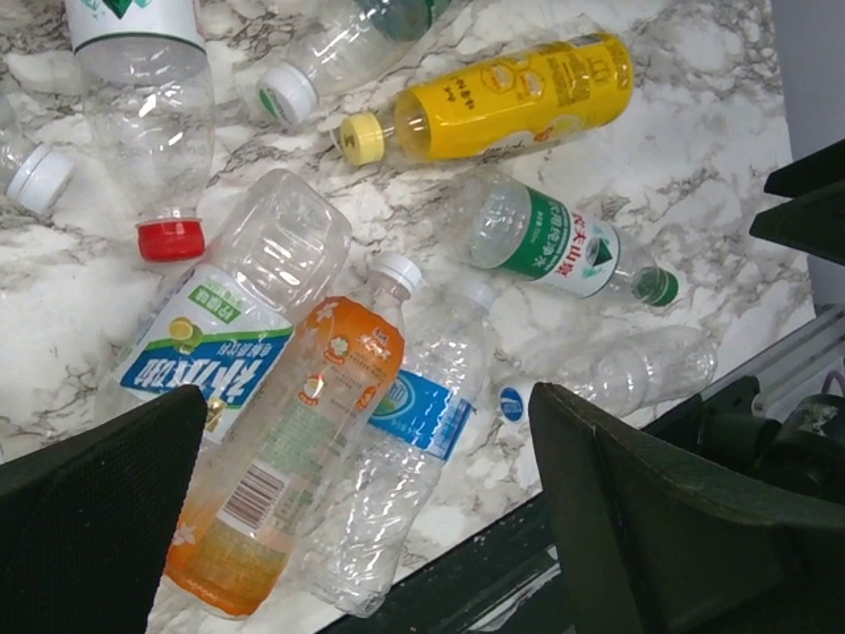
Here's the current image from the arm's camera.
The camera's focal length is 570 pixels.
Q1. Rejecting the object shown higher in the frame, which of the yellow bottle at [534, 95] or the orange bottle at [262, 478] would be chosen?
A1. the orange bottle

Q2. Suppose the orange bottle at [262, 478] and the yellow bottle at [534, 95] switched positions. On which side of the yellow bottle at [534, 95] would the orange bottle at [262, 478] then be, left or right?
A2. right

